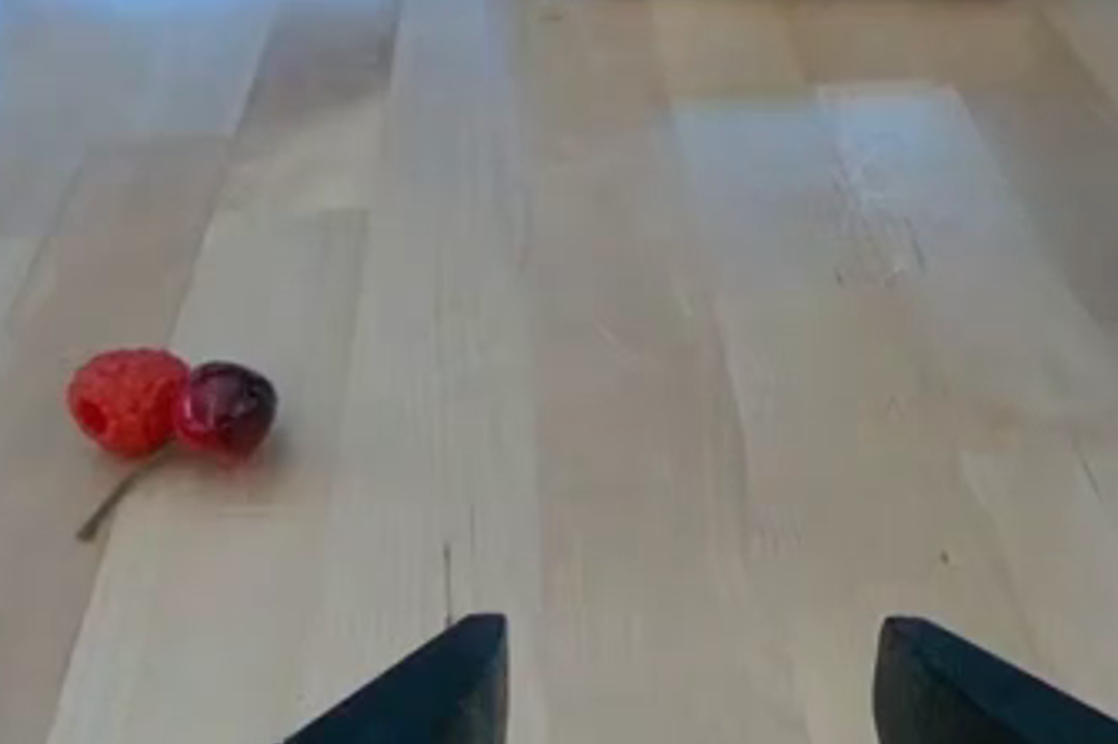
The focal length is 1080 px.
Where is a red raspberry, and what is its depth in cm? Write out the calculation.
Pixel: (128, 382)
Endpoints: (72, 384), (172, 411)
Size in the image = √((172 - 72)² + (411 - 384)²) = 104 px
Real size ≈ 2.3 cm
Depth = focal length · real size / size in the image = 1080 · 2.3 / 104 = 23.9 cm
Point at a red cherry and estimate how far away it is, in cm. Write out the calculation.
Pixel: (231, 398)
Endpoints: (181, 394), (270, 423)
Size in the image = √((270 - 181)² + (423 - 394)²) = 94 px
Real size ≈ 2.0 cm
Depth = focal length · real size / size in the image = 1080 · 2.0 / 94 = 23.0 cm
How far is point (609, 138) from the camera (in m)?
0.335
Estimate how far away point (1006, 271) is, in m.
0.285
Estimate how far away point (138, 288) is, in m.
0.288
